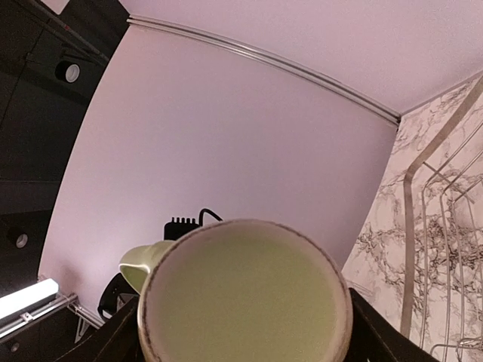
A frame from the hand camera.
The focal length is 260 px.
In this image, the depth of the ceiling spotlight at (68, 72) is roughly 1755 millimeters.
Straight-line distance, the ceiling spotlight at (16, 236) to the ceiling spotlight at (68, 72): 1584 millimeters.
